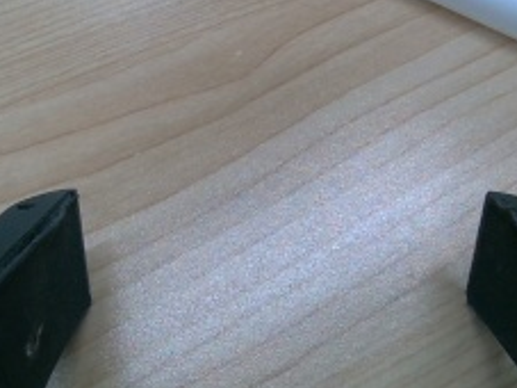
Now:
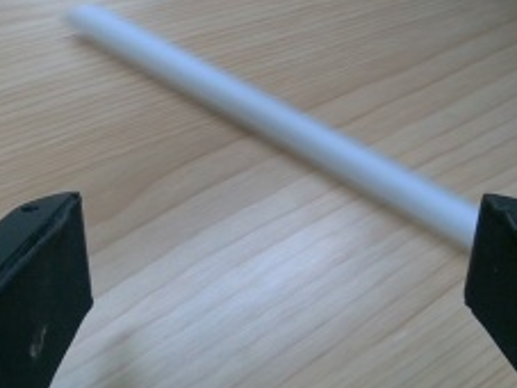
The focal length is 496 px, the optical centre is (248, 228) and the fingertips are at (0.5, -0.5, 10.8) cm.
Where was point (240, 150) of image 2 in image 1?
[387, 7]
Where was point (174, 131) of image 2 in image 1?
out of view
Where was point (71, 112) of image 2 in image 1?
out of view
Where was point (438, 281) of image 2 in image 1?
out of view
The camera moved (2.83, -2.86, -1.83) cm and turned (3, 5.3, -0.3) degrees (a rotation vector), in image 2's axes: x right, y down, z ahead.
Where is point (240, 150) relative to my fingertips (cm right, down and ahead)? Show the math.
Same point in image 1: (387, 7)
Lens distortion: small
With the camera's turn undone = (387, 7) rotated by (-3, -5.3, 0.3) degrees = (337, 42)
Parallax in y = 42 - 150 = -108 px
Pixels from centre = 42 - 228 = -186 px
Depth = (focal length · move down - pixels from centre · move ahead) / parallax = (496 · (-2.86) - (-186) · (-1.83)) / (-108) = (-1418.56 - 340.38) / (-108) = -1758.94 / (-108) = 16.3 cm
Right of the camera = (x - centre x) · depth / focal length = (240 - 248) · 16.3 / 496 = -0.3 cm
Down from the camera = (y - centre y) · depth / focal length = (150 - 228) · 16.3 / 496 = -2.6 cm
Offset = (right, down, depth) - fingertips = (-0.3, -2.6, 16.3) - (0.5, -0.5, 10.8) = (-0.8, -2.1, 5.5) cm
Would the fingertips close on that exact spot? no
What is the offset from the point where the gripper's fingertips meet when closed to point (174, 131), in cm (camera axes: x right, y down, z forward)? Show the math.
Same point in image 1: out of view, so can't triangulate
Estimated depth ≈ 16.3 cm
Right of the camera = (x - centre x) · depth / focal length = (174 - 248) · 16.3 / 496 = -2.4 cm
Down from the camera = (y - centre y) · depth / focal length = (131 - 228) · 16.3 / 496 = -3.2 cm
Offset = (right, down, depth) - fingertips = (-2.4, -3.2, 16.3) - (0.5, -0.5, 10.8) = (-2.9, -2.7, 5.5) cm
Would the fingertips close on that exact spot? no
